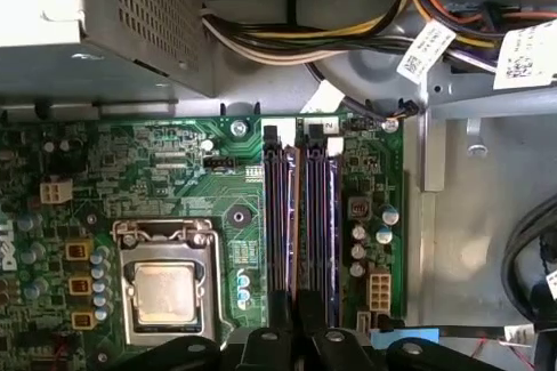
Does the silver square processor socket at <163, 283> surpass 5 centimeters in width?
no
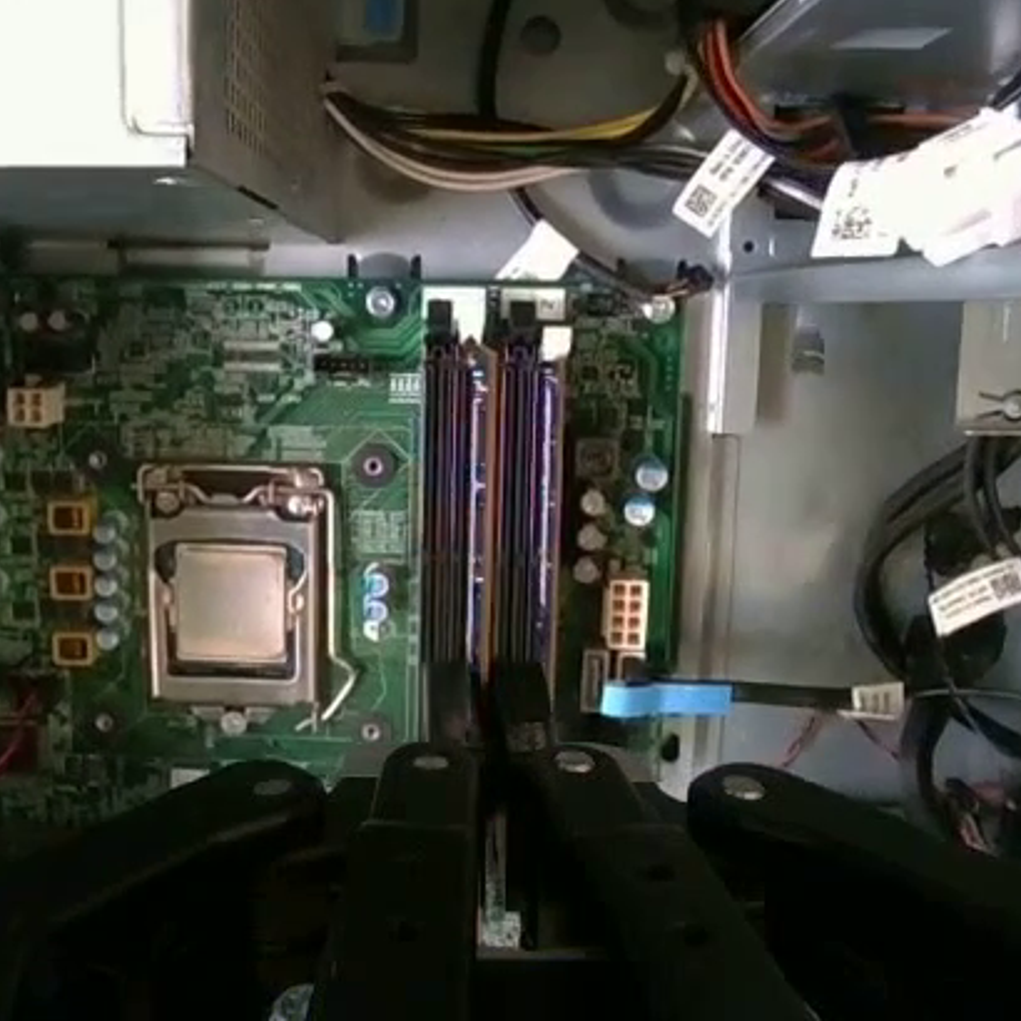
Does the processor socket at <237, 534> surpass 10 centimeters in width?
no
